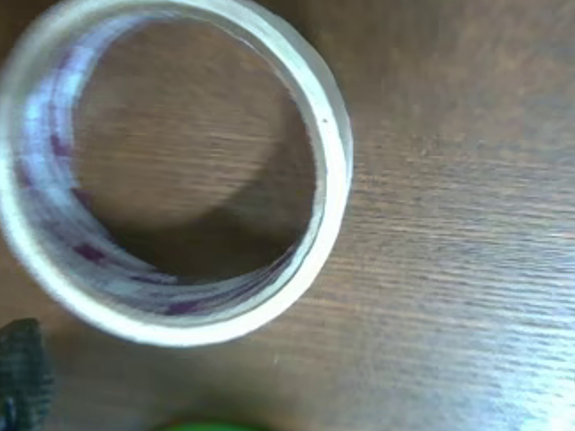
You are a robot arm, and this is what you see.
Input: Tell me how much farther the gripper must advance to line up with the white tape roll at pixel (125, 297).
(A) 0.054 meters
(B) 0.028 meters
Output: A
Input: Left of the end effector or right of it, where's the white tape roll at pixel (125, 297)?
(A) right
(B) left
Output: B
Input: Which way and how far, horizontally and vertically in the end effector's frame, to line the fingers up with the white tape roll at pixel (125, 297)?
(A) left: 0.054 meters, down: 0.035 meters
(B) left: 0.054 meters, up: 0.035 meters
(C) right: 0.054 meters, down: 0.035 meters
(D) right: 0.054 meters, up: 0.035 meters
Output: A
